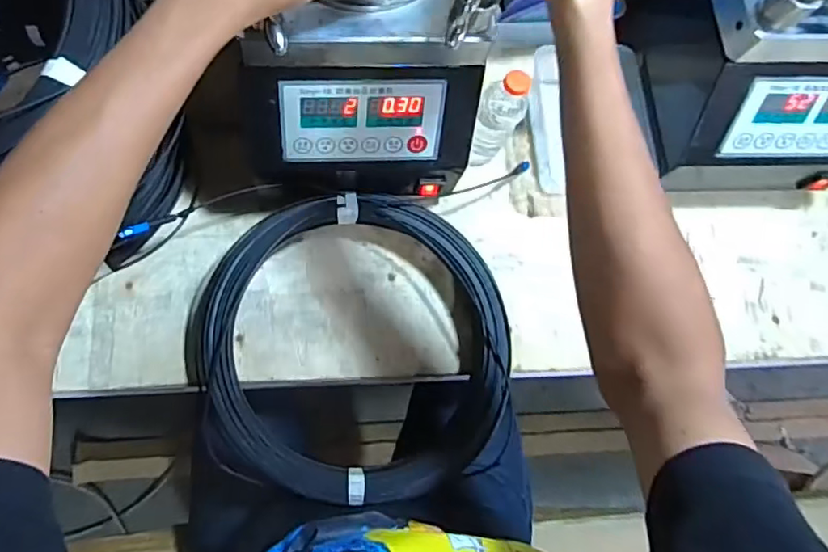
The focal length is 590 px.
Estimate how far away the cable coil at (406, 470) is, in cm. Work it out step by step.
Opposite edges: (188, 351), (510, 351)
True size ≈ 33.4 cm
Apparent size = 510 − 188 = 322 px
Depth = focal length × true size ÷ apparent size = 590 × 33.4 ÷ 322 = 61.2 cm
